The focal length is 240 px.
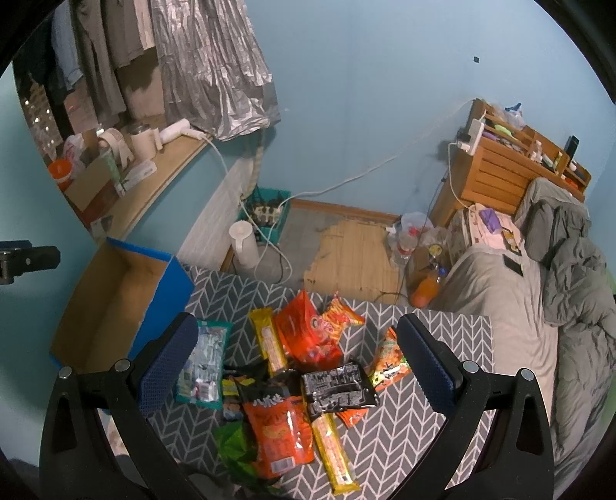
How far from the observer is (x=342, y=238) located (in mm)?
1432

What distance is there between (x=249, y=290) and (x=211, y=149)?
2.486ft

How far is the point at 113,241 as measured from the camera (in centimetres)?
40.0

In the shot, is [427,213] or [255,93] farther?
[427,213]

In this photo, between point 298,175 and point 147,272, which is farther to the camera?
point 298,175

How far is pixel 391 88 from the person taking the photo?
853mm

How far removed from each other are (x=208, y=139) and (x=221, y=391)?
830 millimetres

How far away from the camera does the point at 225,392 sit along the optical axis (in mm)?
309

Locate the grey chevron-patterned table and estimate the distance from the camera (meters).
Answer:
[415,431], 0.275 meters

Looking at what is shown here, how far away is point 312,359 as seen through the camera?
0.332 m

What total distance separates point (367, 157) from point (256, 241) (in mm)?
758

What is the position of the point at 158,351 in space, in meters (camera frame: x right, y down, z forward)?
(-0.051, 0.037, 0.070)

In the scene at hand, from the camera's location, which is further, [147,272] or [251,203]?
[251,203]

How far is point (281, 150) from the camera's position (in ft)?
4.190

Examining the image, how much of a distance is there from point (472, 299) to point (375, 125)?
927 mm

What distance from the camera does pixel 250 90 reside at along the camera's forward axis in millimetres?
785

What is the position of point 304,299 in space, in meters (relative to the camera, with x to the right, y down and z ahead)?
(0.010, 0.079, 0.370)

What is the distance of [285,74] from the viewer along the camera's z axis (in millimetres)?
908
